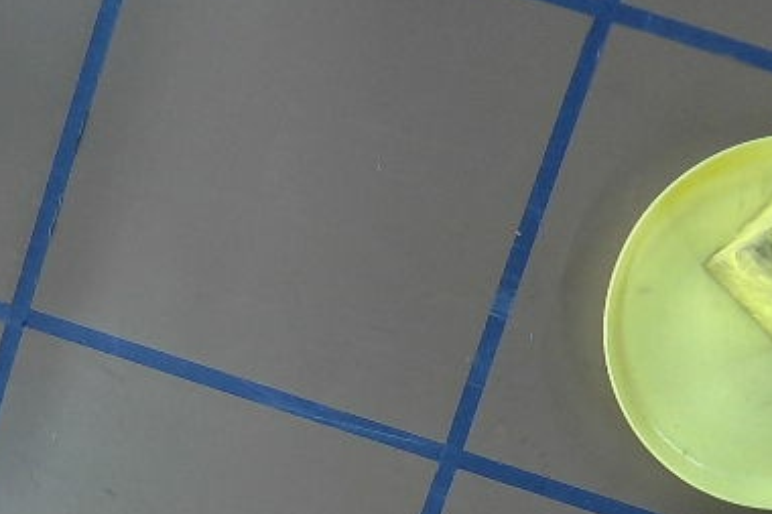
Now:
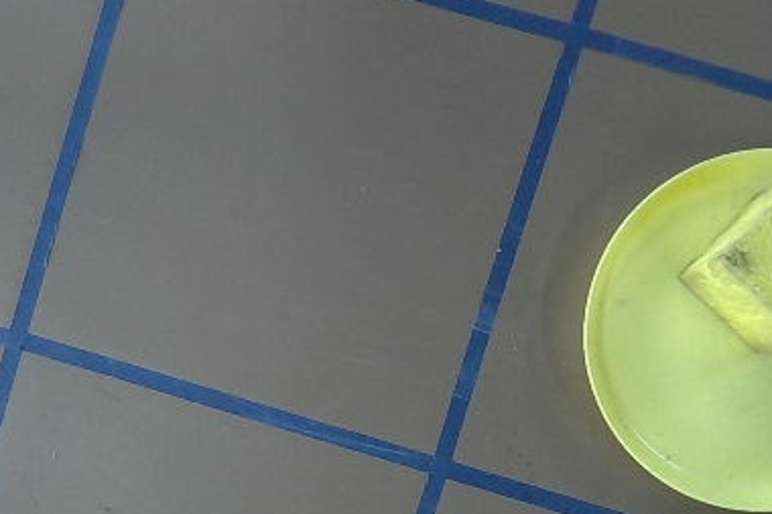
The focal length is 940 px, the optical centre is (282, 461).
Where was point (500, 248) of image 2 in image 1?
[520, 232]
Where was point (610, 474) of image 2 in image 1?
[625, 467]
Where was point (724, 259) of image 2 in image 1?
[753, 249]
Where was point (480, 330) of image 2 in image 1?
[496, 316]
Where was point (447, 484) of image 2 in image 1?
[458, 474]
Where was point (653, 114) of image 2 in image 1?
[682, 95]
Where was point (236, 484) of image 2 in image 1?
[241, 469]
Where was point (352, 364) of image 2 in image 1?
[363, 349]
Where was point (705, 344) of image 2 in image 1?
[728, 336]
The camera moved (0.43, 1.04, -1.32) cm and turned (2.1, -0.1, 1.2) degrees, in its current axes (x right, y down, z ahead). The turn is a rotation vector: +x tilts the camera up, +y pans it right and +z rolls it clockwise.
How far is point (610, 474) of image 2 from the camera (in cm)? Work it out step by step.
Same point in image 1: (625, 467)
Lens distortion: small
Corrected for the turn = (625, 467) rotated by (-2.1, 0.1, -1.2) degrees = (628, 494)
Parallax in y = 494 − 474 = 20 px
Pixels from centre = 494 − 461 = 33 px
Depth = (focal length × move down − pixels from centre × move ahead) / parallax = (940 × 1.04 − 33 × (-1.32)) / 20 = (977.6 − (-43.56)) / 20 = 1021.16 / 20 = 51.1 cm
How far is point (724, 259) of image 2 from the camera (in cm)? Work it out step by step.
Same point in image 1: (753, 249)
Lens distortion: small
Corrected for the turn = (753, 249) rotated by (-2.1, 0.1, -1.2) degrees = (747, 275)
Parallax in x = 747 − 724 = 23 px
Pixels from centre = 747 − 282 = 465 px
Depth = (focal length × move right − pixels from centre × move ahead) / parallax = (940 × 0.43 − 465 × (-1.32)) / 23 = (404.2 − (-613.8)) / 23 = 1018 / 23 = 44.3 cm
